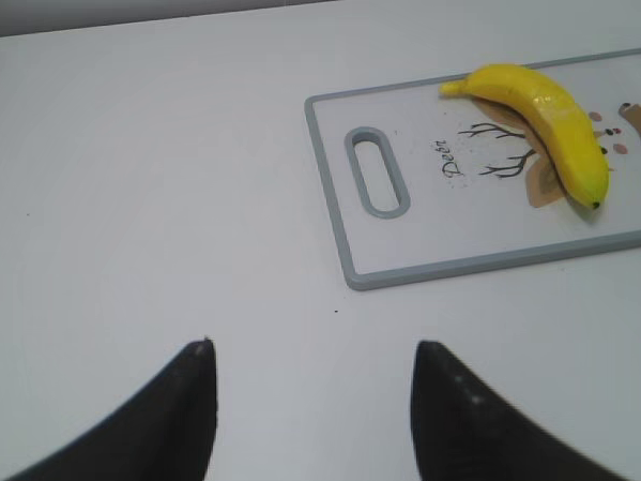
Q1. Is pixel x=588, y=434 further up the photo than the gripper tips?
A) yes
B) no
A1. B) no

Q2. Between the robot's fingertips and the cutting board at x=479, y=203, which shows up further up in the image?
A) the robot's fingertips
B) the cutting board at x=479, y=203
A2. B) the cutting board at x=479, y=203

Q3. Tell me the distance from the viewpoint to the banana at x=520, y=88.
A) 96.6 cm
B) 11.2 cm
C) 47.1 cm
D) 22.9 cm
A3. C) 47.1 cm

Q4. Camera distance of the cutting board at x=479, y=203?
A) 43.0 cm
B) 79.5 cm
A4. A) 43.0 cm

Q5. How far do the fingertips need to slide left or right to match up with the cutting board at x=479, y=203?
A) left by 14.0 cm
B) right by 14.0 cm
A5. B) right by 14.0 cm

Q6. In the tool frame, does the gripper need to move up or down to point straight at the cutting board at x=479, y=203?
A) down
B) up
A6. A) down

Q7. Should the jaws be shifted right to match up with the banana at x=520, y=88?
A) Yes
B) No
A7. A) Yes

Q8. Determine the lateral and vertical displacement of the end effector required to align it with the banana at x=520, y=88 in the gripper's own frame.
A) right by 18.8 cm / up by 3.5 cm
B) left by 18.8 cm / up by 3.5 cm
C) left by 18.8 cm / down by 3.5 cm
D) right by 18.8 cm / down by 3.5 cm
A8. A) right by 18.8 cm / up by 3.5 cm

